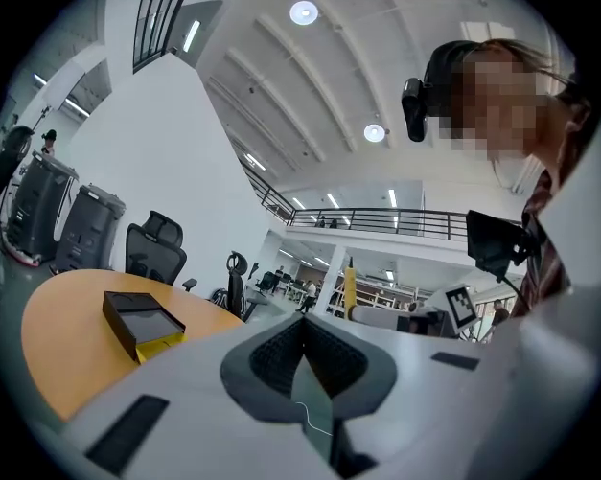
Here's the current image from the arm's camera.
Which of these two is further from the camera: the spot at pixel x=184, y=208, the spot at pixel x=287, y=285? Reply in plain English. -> The spot at pixel x=287, y=285 is more distant.
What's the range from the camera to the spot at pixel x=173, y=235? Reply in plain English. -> The camera is 0.82 meters from the spot at pixel x=173, y=235.
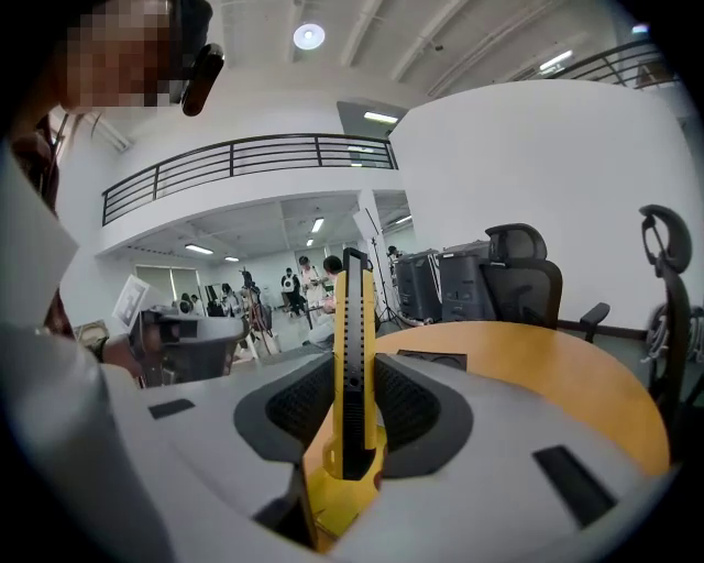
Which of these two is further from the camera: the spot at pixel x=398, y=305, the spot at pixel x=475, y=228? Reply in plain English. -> The spot at pixel x=398, y=305 is more distant.
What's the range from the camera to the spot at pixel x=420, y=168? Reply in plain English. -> The camera is 2.51 meters from the spot at pixel x=420, y=168.
